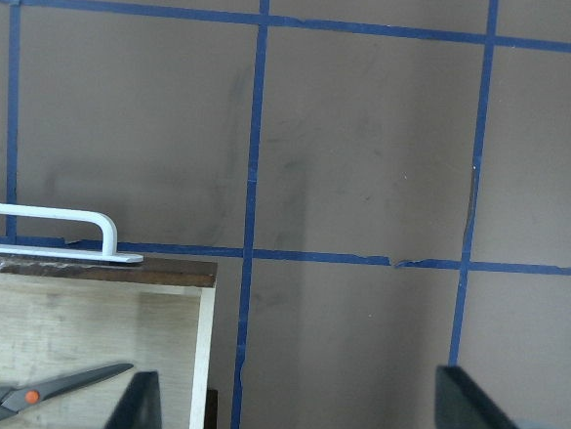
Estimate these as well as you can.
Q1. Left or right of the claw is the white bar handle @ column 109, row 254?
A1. Left.

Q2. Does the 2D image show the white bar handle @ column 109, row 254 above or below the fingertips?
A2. Above.

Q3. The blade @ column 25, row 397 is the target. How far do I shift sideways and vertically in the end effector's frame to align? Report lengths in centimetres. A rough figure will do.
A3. 20 centimetres left, then 11 centimetres down.

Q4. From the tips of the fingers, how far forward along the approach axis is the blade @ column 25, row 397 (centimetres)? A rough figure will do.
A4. Around 19 centimetres.

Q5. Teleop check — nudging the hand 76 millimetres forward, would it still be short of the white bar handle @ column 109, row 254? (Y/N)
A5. Y.

